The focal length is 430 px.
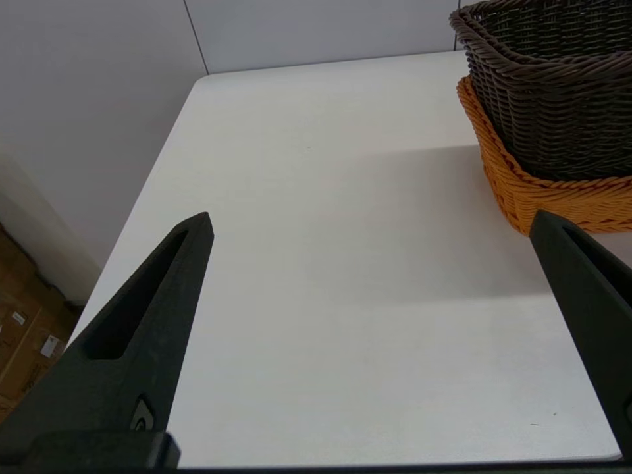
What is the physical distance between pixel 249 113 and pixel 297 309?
0.34 metres

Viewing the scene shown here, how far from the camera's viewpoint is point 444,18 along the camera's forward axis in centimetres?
61.4

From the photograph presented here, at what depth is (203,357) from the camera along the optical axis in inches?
12.96

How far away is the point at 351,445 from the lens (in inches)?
10.61

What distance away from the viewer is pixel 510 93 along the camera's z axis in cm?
28.7

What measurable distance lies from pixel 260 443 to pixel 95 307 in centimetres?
19.5

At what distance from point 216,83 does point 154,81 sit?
9.3 centimetres

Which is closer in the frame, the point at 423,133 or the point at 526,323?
the point at 526,323

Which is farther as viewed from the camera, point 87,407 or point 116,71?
point 116,71

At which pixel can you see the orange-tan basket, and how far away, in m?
(617, 197), 0.308 m

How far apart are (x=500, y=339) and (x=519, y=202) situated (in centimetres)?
11.2

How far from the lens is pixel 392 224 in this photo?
16.00 inches

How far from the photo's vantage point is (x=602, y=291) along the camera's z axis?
8.6 centimetres

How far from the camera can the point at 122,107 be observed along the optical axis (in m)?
0.69

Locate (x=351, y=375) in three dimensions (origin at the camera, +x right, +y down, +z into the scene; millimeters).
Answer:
(26, 100, 303)

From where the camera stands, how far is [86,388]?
0.224 ft

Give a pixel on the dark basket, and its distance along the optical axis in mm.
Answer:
(610, 85), 265 mm

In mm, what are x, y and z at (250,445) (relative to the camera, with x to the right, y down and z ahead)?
(-43, 136, 278)

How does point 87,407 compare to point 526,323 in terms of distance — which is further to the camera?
point 526,323
